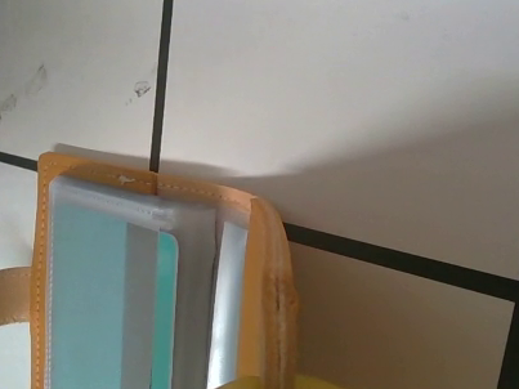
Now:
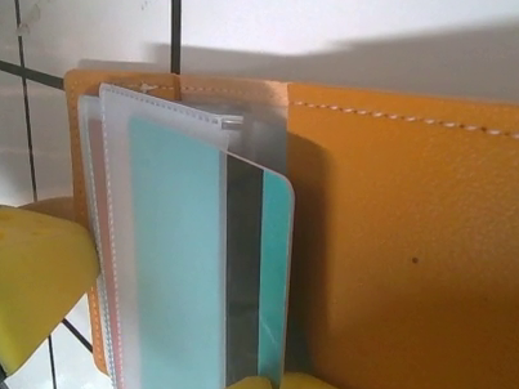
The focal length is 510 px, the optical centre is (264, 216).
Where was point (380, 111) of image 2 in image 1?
moved
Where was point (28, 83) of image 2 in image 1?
out of view
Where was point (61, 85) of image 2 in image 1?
[34, 166]
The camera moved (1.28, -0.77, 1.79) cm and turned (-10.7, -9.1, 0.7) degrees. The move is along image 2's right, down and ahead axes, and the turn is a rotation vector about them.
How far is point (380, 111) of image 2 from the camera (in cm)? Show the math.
In image 1: it moved, so can't triangulate
Depth ≈ 6.8 cm
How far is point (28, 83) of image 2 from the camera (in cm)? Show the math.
In image 1: out of view, so can't triangulate
Depth ≈ 18.8 cm
